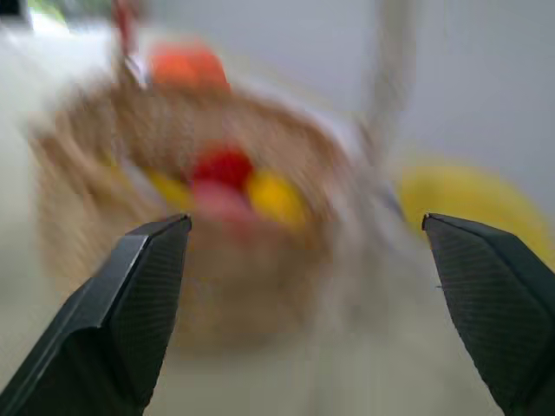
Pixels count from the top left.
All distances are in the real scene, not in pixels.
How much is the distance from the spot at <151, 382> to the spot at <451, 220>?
approximately 0.084 metres
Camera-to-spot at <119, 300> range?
approximately 0.060 metres
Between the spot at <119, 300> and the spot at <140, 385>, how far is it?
approximately 0.020 metres
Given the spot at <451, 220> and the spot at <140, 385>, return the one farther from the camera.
the spot at <451, 220>
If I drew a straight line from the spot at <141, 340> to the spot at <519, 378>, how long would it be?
approximately 0.073 metres
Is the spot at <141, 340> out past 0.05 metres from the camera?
yes
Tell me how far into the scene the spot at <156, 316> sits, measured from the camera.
approximately 0.075 metres
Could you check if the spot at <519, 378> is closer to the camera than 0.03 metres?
no
